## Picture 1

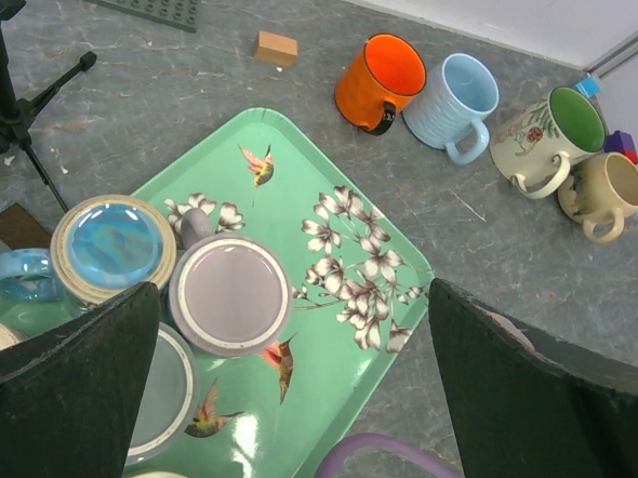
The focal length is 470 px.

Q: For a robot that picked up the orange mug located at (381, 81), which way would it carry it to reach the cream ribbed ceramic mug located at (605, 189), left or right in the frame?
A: Right
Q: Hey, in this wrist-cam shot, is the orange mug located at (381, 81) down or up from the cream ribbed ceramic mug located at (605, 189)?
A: Up
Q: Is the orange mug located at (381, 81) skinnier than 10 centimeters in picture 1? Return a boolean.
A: True
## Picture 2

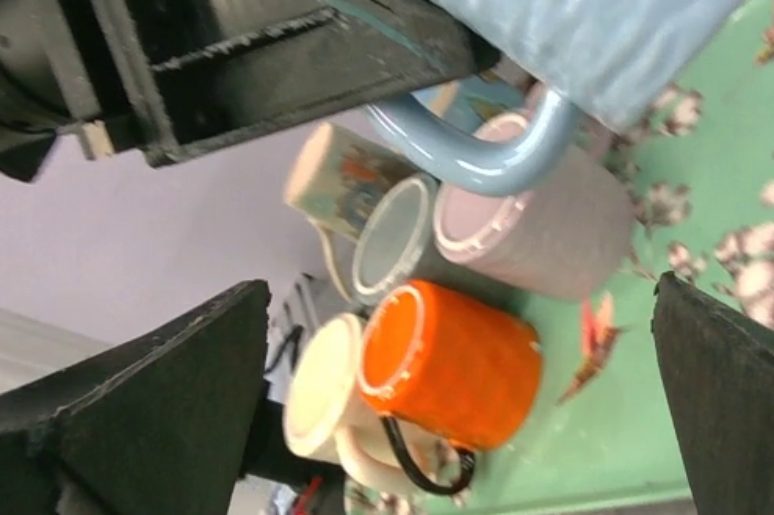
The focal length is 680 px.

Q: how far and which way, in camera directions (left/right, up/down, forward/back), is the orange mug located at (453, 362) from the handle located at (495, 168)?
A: 1.5 centimeters to the left, 9.6 centimeters down, 21.9 centimeters forward
